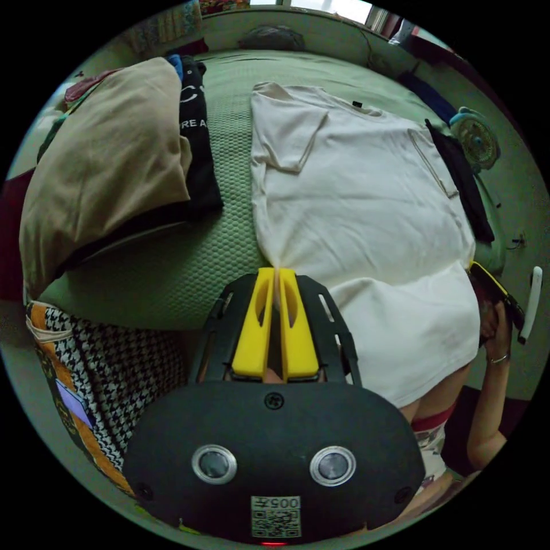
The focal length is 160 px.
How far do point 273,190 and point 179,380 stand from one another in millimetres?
842

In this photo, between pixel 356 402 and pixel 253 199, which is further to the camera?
pixel 253 199

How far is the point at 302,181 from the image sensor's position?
0.711 ft

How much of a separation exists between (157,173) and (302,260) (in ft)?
0.681

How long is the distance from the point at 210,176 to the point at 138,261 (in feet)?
0.560

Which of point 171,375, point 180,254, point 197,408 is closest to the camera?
point 197,408

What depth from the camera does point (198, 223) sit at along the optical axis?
20.1 centimetres

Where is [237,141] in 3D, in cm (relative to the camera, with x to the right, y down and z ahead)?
(-6.8, -23.0, 20.4)

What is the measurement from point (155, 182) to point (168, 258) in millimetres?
110

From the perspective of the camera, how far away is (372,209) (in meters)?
0.217

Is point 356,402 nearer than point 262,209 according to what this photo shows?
Yes

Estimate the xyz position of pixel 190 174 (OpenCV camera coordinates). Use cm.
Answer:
(-10.8, -13.0, 15.6)

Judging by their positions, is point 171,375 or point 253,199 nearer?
point 253,199

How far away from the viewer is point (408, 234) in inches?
8.49

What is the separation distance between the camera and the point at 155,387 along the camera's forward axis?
15.68 inches

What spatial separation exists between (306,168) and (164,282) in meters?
0.282

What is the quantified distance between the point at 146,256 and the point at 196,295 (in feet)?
0.344

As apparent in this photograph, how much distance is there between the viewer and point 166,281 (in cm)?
20.2

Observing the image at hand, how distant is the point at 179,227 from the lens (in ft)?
0.637

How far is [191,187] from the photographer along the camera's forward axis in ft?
0.524

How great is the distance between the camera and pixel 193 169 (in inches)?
6.21

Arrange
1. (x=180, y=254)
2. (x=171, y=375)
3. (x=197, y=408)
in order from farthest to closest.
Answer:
(x=171, y=375), (x=180, y=254), (x=197, y=408)

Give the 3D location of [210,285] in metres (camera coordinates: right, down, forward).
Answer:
(-0.092, 0.008, 0.208)
